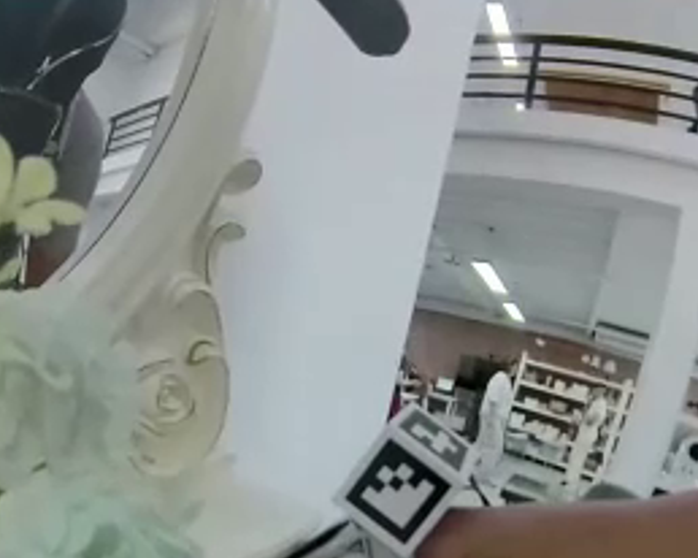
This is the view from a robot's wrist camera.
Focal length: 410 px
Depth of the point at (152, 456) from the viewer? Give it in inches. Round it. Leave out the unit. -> 13
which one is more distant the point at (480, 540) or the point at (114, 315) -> point at (114, 315)
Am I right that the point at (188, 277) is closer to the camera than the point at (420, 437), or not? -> no
